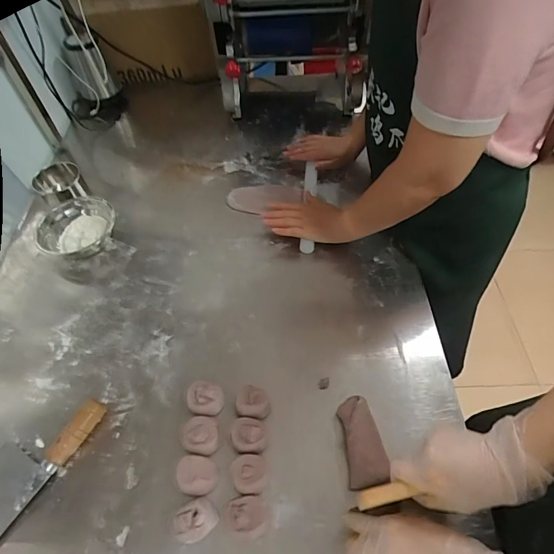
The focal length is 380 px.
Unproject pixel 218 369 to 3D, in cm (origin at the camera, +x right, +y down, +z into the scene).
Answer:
(-9.1, 14.4, 59.5)

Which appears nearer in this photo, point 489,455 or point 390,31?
point 489,455

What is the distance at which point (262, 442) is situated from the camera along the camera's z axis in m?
0.508

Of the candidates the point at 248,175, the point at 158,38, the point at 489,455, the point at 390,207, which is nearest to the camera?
the point at 489,455

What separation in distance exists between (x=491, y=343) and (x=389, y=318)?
93.7cm

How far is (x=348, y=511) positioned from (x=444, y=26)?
546 millimetres

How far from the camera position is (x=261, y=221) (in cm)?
75.8

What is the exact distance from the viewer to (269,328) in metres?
0.635

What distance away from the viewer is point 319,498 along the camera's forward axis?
49.7 centimetres

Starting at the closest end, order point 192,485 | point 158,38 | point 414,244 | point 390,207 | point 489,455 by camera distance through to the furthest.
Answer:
point 489,455 → point 192,485 → point 390,207 → point 414,244 → point 158,38

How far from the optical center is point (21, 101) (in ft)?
2.587

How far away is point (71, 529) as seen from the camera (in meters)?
0.482

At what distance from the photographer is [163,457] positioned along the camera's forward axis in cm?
52.6

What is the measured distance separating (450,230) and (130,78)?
909 mm

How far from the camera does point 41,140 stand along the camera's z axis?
0.851 metres

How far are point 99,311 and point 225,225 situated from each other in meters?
0.276

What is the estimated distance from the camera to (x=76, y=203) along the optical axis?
727 millimetres

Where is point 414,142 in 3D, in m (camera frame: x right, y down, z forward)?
(0.165, -0.162, 0.460)

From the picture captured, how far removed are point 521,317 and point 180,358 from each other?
1.315 meters

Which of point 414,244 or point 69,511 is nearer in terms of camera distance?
point 69,511

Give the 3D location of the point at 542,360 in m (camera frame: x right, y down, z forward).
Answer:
(0.907, 0.286, 1.311)

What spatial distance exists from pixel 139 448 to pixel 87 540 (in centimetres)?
11.4

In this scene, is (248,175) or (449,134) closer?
(449,134)
